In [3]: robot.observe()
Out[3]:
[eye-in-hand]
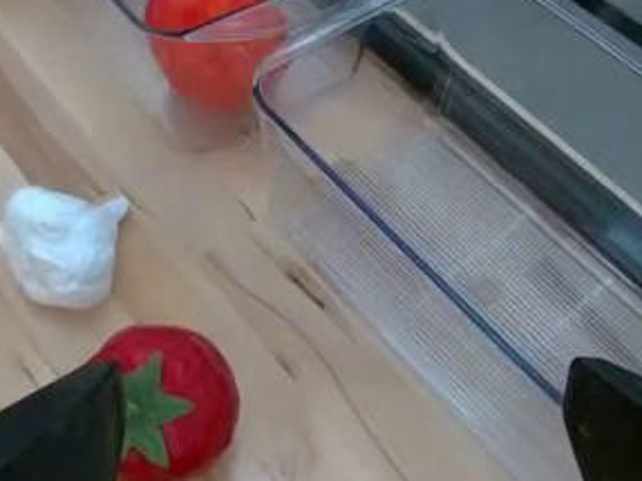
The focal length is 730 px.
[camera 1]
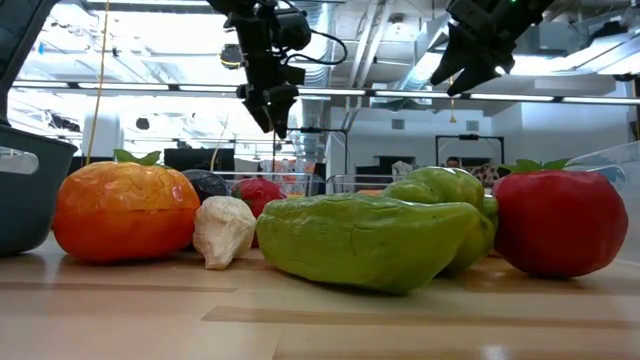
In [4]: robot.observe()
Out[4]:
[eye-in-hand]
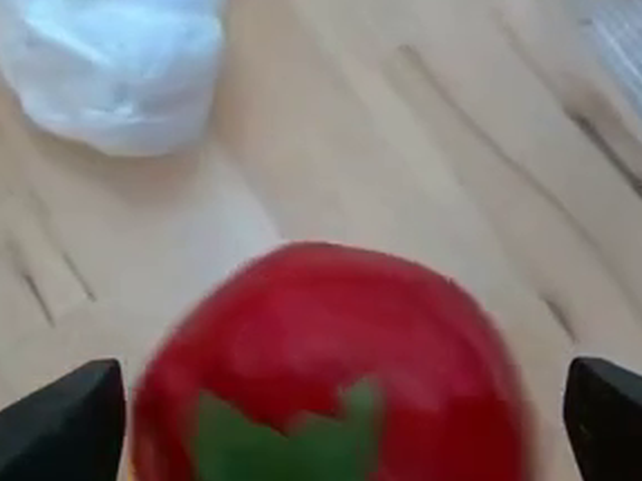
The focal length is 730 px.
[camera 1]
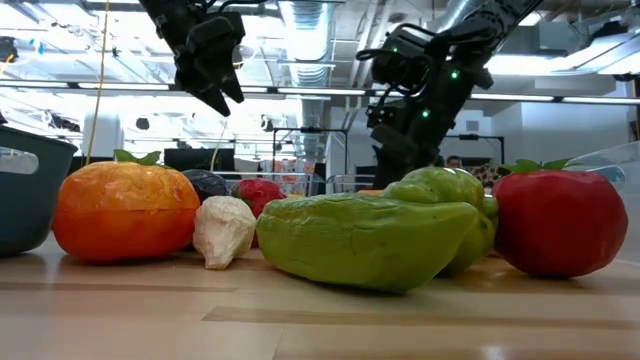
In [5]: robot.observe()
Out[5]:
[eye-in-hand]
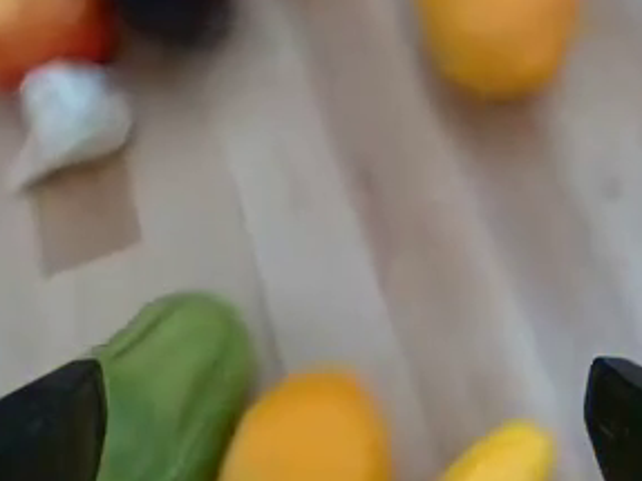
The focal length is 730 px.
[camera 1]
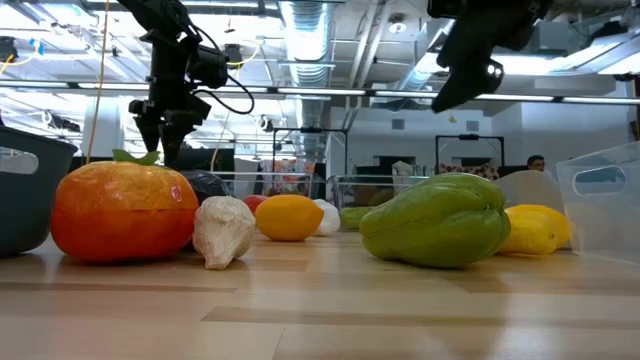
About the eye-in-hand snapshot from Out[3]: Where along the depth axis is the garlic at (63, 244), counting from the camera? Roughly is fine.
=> About 322mm.
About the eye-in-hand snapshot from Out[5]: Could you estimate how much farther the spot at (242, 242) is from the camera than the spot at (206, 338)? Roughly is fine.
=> By about 50mm.
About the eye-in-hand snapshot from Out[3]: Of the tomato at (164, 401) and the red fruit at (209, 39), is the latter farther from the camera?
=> Yes.
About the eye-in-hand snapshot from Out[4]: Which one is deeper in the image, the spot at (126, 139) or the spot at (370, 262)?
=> That's the spot at (126, 139).
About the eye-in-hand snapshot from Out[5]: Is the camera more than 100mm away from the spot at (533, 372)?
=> Yes.
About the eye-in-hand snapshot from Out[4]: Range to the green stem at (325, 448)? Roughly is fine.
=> Depth: 95mm.
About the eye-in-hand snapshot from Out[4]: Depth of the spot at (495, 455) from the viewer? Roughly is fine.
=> About 103mm.
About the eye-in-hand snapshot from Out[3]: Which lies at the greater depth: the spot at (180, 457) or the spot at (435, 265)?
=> The spot at (435, 265) sits farther back.
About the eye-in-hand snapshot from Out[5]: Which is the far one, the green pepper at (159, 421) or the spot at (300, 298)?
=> The spot at (300, 298) is deeper.
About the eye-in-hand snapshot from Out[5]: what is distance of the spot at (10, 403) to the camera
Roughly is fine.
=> About 85mm from the camera.
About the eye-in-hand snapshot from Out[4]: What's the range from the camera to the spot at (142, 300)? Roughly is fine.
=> Its depth is about 164mm.
